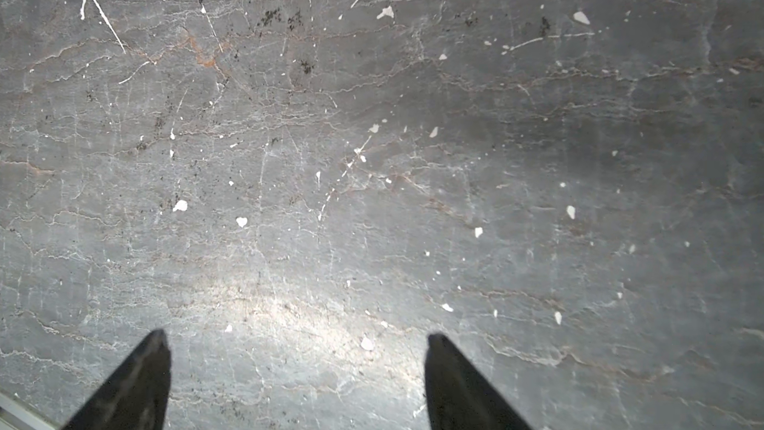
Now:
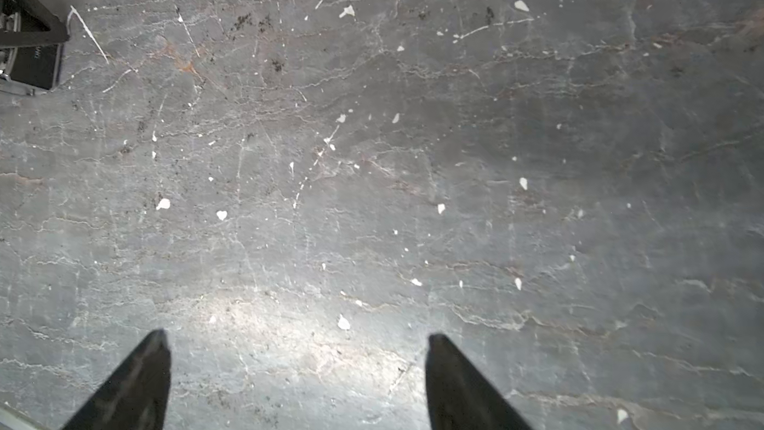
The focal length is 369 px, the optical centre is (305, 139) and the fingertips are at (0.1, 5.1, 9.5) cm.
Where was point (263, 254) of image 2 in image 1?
[284, 266]
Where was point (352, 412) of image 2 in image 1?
out of view
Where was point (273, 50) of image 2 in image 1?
[302, 50]
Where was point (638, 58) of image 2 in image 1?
[711, 84]
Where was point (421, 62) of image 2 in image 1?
[465, 73]
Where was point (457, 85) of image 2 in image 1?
[503, 100]
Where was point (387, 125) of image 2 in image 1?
[423, 139]
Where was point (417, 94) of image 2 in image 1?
[459, 107]
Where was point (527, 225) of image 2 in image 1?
[572, 257]
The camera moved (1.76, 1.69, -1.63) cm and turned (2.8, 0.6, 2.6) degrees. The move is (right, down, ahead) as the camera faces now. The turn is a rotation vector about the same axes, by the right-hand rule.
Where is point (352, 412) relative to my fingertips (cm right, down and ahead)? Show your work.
In image 1: out of view, so can't triangulate
Depth by eye ≈ 24.3 cm
Right of the camera ≈ 3.1 cm
Down from the camera ≈ 16.8 cm
Offset = (right, down, depth) - fingertips = (3.1, 16.8, 24.3) - (0.1, 5.1, 9.5) = (3.0, 11.7, 14.8) cm
Would the fingertips close on that exact spot? no
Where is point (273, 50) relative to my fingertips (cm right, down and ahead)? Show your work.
In image 1: (302, 50)
Lens distortion: small
Corrected for the turn = (302, 50) rotated by (-2.8, -0.6, -2.6) degrees = (295, 69)
Shift in x = 295 - 273 = 22 px
Pixels from centre = 295 - 305 = -10 px
Depth = (focal length · move right - pixels from centre · move ahead) / shift = (369 · 1.76 - (-10) · (-1.63)) / 22 = (649.44 - 16.3) / 22 = 633.14 / 22 = 28.8 cm
Right of the camera ≈ -2.5 cm
Down from the camera ≈ -6.4 cm
Offset = (right, down, depth) - fingertips = (-2.5, -6.4, 28.8) - (0.1, 5.1, 9.5) = (-2.6, -11.5, 19.3) cm
Would the fingertips close on that exact spot? no
